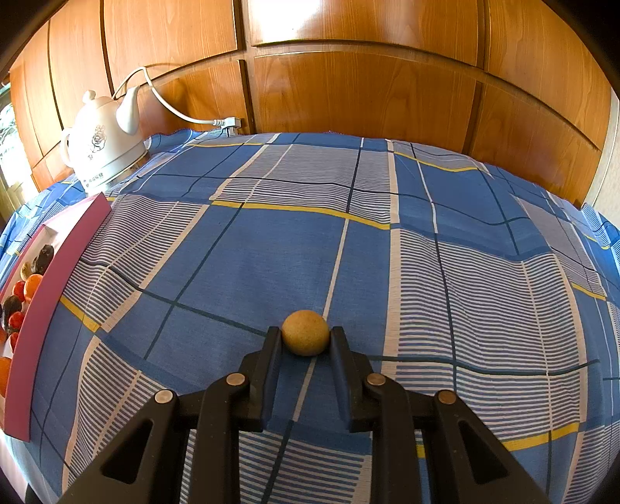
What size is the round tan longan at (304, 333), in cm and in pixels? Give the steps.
Physical size ≈ 2.3 cm
Endpoints: (281, 333), (329, 333)
Size in pixels = 329 - 281 = 48 px
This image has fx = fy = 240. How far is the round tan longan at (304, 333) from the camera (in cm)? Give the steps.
Depth = focal length * physical size / size in pixels = 240 * 2.3 / 48 = 11.5 cm
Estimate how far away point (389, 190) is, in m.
0.215
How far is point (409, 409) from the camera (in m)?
0.063
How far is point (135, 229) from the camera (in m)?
0.188
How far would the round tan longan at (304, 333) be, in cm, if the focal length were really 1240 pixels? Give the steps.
Depth = focal length * physical size / size in pixels = 1240 * 2.3 / 48 = 59.4 cm
